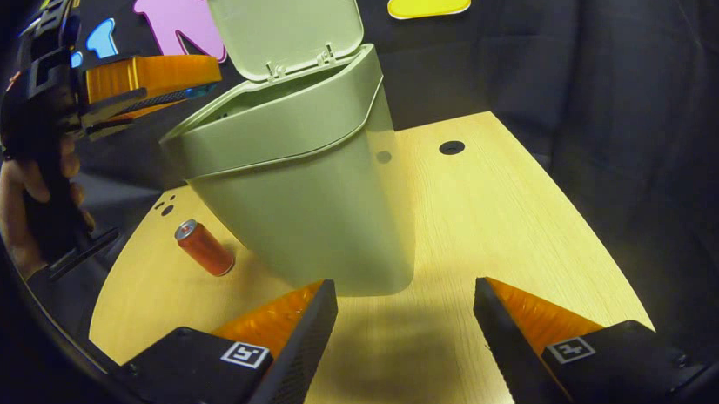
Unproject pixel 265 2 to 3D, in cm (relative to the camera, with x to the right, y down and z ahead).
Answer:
(-12.9, -26.7, 24.5)

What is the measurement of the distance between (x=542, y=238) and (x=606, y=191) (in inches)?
17.00

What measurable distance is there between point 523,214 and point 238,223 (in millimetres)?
374

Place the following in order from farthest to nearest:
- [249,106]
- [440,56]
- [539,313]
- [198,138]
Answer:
[440,56], [249,106], [198,138], [539,313]

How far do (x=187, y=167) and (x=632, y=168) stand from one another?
0.797 m

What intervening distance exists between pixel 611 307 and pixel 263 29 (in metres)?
0.574

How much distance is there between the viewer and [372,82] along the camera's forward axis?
0.241m

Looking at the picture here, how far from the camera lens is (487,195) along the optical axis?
16.48 inches

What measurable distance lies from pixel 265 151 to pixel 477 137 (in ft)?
1.643

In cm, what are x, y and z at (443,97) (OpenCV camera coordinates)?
(18.5, -26.2, 56.4)

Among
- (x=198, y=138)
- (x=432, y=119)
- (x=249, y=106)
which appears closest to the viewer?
(x=198, y=138)

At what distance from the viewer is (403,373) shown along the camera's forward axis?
0.822ft

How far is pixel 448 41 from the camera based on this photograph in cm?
44.5

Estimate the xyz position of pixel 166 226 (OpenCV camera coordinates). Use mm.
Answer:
(-567, 103, 671)

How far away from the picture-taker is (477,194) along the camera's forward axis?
428mm

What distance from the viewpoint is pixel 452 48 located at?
1.499 feet

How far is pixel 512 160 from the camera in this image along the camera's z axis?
0.461 meters

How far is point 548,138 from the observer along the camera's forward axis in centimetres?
62.1

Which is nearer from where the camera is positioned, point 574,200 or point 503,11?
point 503,11

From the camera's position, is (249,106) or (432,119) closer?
(249,106)

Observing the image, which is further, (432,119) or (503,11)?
(432,119)

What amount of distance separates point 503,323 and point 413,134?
58.9cm

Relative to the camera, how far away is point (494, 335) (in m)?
0.103
